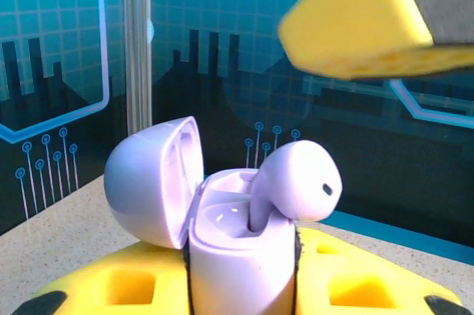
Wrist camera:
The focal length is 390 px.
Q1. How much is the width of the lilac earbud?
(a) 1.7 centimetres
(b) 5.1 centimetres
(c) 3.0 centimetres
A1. (a)

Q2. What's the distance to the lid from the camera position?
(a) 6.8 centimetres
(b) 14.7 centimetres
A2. (a)

